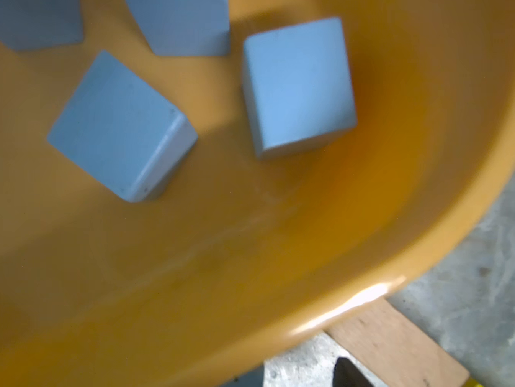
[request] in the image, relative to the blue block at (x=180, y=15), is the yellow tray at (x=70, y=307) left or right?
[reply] left
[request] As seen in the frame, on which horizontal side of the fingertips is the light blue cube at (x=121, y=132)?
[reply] left
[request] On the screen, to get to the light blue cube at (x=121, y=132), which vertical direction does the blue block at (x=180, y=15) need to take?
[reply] down
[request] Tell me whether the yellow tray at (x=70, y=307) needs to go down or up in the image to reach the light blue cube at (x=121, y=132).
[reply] up
